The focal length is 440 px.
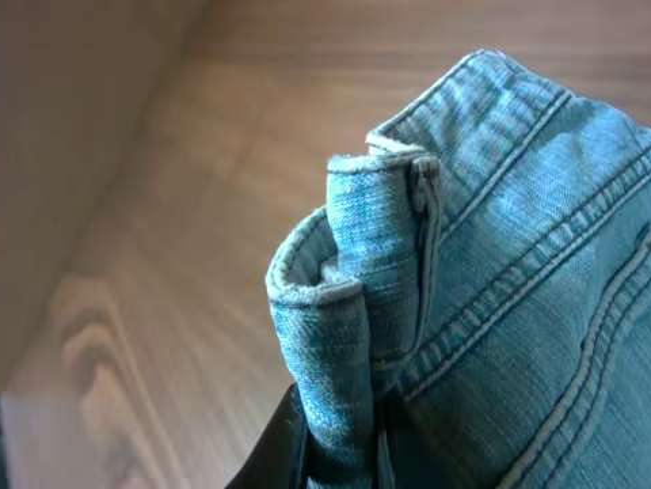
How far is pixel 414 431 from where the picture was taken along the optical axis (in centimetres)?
7.0

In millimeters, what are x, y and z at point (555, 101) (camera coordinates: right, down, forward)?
(90, -56, 166)

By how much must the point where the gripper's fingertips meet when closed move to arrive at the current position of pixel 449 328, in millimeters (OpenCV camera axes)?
(36, -7, 48)

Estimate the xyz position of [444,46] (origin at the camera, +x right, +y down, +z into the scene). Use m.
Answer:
(0.079, -0.130, 0.285)

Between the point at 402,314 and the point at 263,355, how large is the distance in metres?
0.24

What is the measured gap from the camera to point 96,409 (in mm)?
427

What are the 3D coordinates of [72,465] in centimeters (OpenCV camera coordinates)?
(-23.7, 20.7, 42.4)

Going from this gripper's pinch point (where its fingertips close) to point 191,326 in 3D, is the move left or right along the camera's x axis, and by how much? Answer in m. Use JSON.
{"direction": "left", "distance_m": 0.114}

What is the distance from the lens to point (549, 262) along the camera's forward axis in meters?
0.14

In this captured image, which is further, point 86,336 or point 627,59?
point 86,336

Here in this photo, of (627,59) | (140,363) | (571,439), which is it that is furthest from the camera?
(140,363)

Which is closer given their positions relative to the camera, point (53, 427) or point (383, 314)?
point (383, 314)

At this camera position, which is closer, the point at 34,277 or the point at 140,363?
the point at 140,363

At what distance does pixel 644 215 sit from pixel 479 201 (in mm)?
64

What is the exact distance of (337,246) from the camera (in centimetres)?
8.7

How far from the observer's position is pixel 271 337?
0.30 m

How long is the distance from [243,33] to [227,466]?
42.1cm

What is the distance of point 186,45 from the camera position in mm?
567

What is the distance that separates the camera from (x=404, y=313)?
0.268ft

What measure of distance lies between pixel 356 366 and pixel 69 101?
0.56 metres

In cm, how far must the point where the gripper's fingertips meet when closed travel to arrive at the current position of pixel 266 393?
21.0

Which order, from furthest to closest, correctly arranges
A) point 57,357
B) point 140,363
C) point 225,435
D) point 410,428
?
point 57,357 > point 140,363 > point 225,435 > point 410,428

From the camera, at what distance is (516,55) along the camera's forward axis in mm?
247

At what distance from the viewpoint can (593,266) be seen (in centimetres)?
14.7

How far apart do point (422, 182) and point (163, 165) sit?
47.5cm

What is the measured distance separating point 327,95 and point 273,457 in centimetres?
32.4

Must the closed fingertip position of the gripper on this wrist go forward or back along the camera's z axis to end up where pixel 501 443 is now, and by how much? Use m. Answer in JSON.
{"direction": "forward", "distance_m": 0.038}
